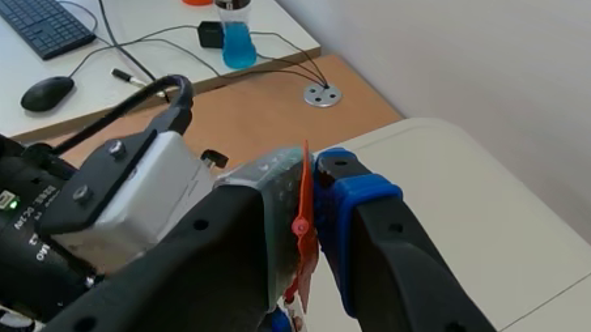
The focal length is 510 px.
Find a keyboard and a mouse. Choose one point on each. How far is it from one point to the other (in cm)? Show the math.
Keyboard: pixel (46, 25), depth ≈ 110.0 cm
Mouse: pixel (46, 94), depth ≈ 92.8 cm
Difference across the image ≈ 20.3 cm
Depth difference = 110.0 − 92.8 = 17.2 cm
Distance = √(difference across the image² + depth difference²) = √(20.3² + 17.2²) = 26.6 cm
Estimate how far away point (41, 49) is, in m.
1.04
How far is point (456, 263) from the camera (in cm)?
49.3
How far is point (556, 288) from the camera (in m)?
0.48
